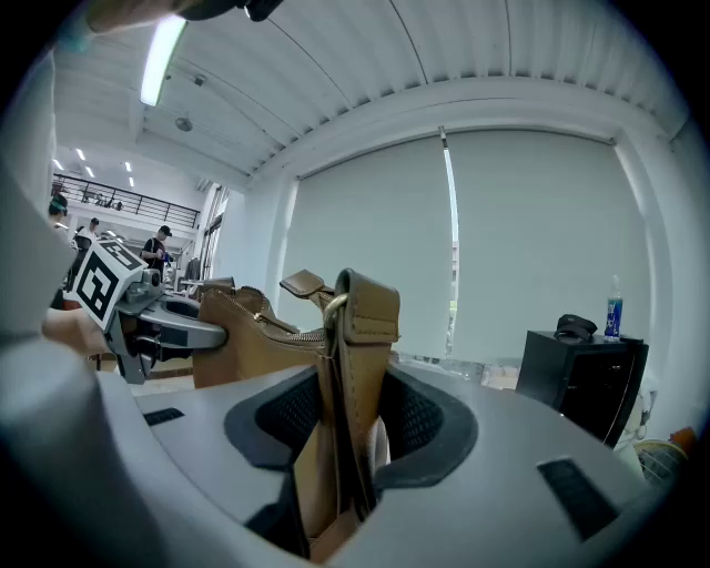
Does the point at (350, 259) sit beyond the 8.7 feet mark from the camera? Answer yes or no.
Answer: No.
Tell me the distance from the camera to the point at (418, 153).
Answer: 4.0 feet.
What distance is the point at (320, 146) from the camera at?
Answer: 5.2 feet.
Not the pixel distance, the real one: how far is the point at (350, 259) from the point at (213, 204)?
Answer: 23.6 feet.
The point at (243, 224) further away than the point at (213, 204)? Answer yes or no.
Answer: No.
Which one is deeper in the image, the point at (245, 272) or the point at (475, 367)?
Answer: The point at (245, 272).
